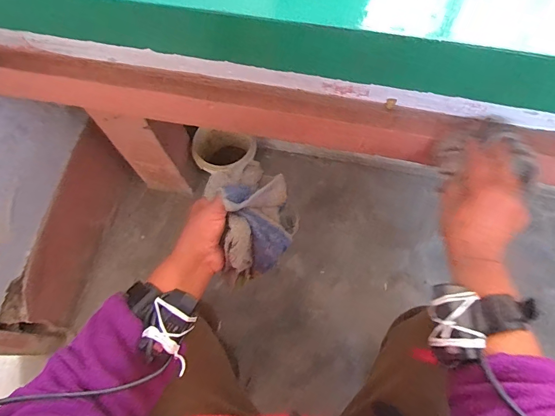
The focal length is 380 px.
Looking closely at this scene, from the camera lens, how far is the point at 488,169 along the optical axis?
402 millimetres

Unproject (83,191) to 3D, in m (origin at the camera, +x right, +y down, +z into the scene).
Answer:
(-0.426, -0.037, 0.843)

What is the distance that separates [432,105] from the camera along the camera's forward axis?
45.3 centimetres

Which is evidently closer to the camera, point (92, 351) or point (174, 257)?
point (92, 351)

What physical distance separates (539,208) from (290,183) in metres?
0.62

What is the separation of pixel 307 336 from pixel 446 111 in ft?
2.03

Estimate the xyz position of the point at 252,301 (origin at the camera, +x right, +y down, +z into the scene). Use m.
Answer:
(-0.060, 0.224, 0.921)

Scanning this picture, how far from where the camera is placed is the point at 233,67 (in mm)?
465

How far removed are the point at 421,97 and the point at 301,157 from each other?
0.63 metres

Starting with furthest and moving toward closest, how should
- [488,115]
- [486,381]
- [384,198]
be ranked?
[384,198]
[488,115]
[486,381]

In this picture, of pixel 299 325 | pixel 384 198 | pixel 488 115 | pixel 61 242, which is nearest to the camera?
pixel 488 115

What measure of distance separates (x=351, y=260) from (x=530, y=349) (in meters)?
0.59

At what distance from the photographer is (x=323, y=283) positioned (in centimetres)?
93.1

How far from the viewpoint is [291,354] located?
881mm

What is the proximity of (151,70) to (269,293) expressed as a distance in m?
0.60

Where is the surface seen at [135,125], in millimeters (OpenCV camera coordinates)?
(-312, -182, 843)

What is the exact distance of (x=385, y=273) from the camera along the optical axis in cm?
92.8

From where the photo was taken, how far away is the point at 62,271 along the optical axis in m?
0.84

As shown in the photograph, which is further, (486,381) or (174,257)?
(174,257)

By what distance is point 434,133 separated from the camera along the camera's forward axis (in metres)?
0.46

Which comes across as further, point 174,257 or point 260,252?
point 260,252

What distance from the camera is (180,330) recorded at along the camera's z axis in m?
0.40

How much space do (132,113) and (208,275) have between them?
50.3cm
